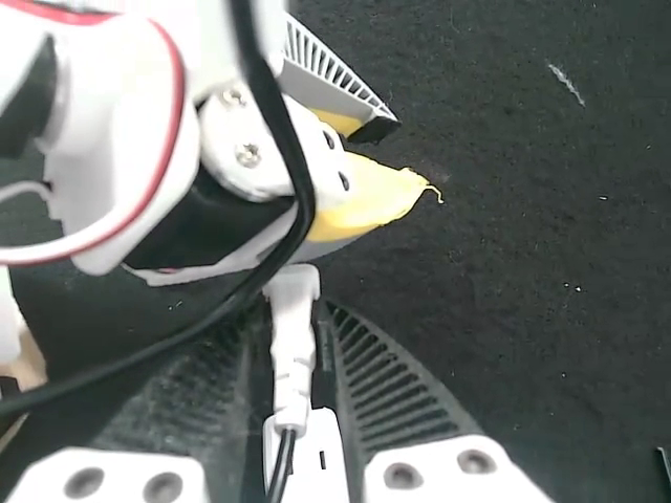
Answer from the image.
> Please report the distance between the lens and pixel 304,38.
approximately 129 mm
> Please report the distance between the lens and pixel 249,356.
approximately 105 mm
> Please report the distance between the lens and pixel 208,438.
approximately 82 mm
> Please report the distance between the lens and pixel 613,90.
approximately 301 mm
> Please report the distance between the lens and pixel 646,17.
approximately 335 mm
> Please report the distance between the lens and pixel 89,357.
approximately 191 mm
